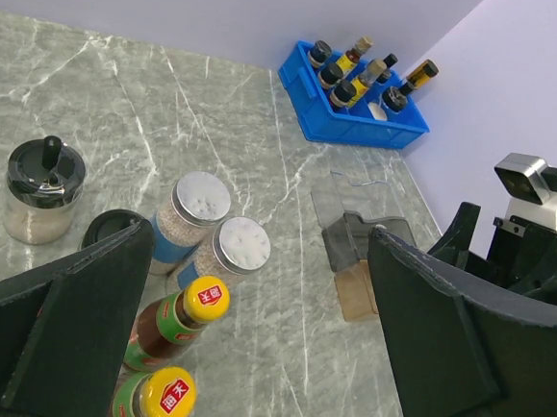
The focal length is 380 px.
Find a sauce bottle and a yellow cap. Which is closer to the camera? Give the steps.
Sauce bottle: pixel (171, 323), depth ≈ 29.3 cm
Yellow cap: pixel (169, 392), depth ≈ 22.7 cm
Compare the depths: 22.7 < 29.3
Closer: yellow cap
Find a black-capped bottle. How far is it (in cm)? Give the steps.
Location: (331, 73)
Edges: (321, 84), (339, 66)
Size in pixels = √((339 - 321)² + (84 - 66)²) = 25 px
Real size ≈ 5.0 cm
Distance from the camera = focal length × real size / size in pixels = 380 × 5.0 / 25 = 76.0 cm
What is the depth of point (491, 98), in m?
0.826
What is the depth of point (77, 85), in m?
0.530
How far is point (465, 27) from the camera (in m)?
0.868
